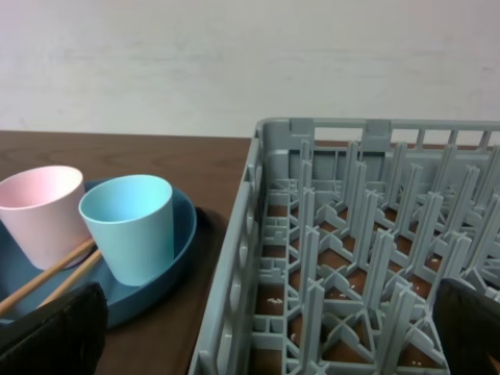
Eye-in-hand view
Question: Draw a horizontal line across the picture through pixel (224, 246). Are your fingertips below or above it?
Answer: The fingertips appear below pixel (224, 246) in the picture.

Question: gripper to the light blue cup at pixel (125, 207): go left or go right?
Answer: Left for the light blue cup at pixel (125, 207).

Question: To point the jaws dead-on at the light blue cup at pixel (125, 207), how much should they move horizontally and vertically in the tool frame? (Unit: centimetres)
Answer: Shift 13.0 cm to the left and 7.9 cm down.

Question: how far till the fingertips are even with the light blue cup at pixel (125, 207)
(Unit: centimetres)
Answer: Looks like 20.6 cm.

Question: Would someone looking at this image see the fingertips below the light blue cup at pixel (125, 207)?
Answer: Yes.

